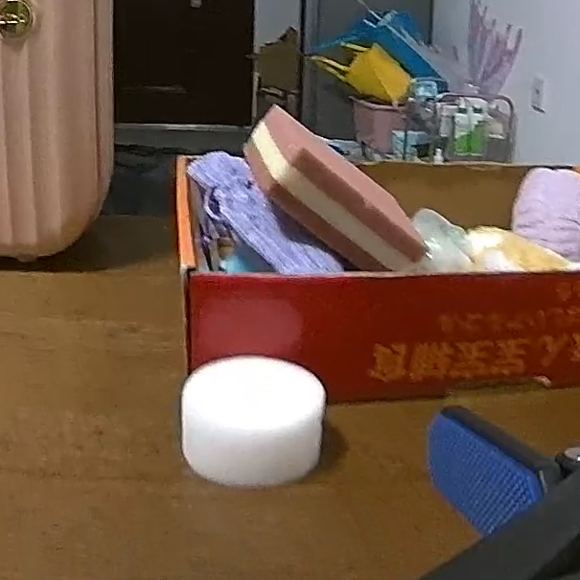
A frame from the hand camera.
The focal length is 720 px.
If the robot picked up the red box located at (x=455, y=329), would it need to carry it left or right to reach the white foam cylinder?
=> left
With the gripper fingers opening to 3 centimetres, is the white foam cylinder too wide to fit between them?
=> yes
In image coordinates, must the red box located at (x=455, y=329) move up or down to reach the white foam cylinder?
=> down
